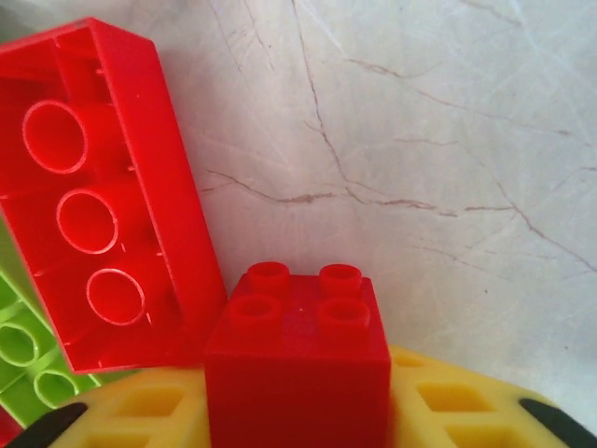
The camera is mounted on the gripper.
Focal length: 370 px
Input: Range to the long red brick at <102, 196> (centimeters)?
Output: ~6.6 centimeters.
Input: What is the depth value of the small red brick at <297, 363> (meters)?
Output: ~0.061 meters.
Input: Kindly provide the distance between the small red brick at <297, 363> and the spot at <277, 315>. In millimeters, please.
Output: ~9 millimeters.
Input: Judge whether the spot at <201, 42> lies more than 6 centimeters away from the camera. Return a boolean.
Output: True
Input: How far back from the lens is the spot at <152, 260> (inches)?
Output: ~3.0 inches.
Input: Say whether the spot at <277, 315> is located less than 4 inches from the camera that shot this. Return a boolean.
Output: True
